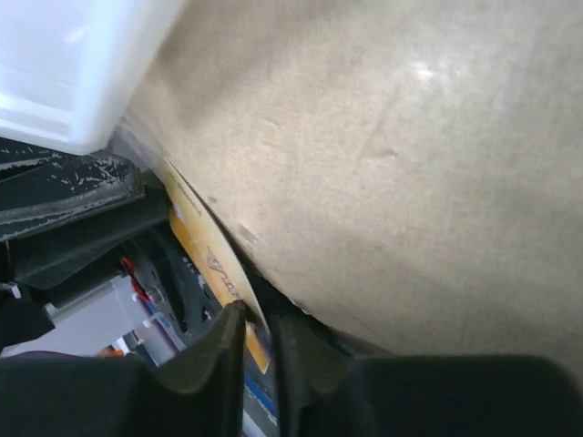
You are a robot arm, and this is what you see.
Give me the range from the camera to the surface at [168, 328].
354 mm
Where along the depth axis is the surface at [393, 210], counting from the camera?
75 mm
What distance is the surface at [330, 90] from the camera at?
72 mm
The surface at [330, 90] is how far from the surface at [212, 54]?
38 mm
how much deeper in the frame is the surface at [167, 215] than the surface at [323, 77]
108 mm
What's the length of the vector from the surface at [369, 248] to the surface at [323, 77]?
36 mm
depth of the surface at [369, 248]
86 mm
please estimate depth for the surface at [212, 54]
95 mm
